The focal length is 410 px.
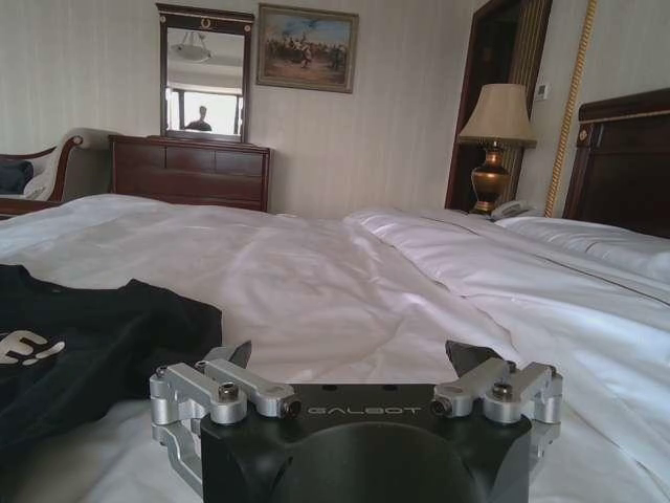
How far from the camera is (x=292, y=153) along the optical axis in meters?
3.506

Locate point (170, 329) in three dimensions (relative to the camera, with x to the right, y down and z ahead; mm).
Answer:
(-196, 91, 499)

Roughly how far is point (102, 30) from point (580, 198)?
3537 mm

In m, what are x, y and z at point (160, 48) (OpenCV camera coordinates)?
(-1.335, -1.618, 3.193)

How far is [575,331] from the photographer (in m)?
0.494

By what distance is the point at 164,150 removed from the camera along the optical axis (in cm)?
296.6

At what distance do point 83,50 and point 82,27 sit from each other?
0.542 feet

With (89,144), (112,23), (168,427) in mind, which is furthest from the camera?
(112,23)

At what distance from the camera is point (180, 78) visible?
3259mm

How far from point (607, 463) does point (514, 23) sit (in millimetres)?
3568

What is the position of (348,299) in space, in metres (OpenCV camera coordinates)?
(0.029, 0.075, 0.693)

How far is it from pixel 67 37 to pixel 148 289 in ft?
11.742

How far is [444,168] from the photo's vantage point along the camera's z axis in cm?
361.9

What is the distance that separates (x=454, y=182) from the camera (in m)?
3.520

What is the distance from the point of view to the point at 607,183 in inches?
67.20

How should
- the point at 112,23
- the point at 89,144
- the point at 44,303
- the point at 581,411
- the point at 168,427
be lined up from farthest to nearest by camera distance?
the point at 112,23 > the point at 89,144 > the point at 44,303 > the point at 581,411 > the point at 168,427

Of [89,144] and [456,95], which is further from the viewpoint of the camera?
[456,95]

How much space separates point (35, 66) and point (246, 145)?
5.924ft

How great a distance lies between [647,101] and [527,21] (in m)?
1.270

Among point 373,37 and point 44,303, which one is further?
point 373,37

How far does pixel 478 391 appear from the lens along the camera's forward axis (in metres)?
0.143

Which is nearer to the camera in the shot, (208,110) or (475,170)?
(475,170)

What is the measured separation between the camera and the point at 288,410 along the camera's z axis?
13.3 centimetres
